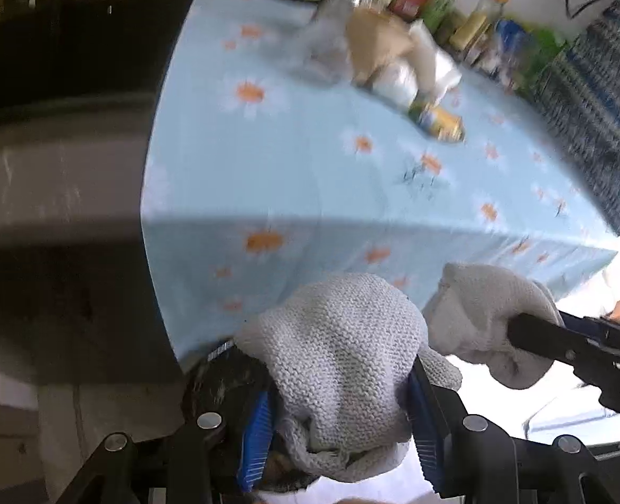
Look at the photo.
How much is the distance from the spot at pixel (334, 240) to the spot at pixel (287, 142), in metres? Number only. 0.081
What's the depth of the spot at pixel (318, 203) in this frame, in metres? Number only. 0.213
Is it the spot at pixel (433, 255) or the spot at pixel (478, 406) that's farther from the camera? spot at pixel (478, 406)
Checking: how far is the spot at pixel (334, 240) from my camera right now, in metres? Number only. 0.239
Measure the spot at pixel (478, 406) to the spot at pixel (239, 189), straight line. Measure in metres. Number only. 1.363
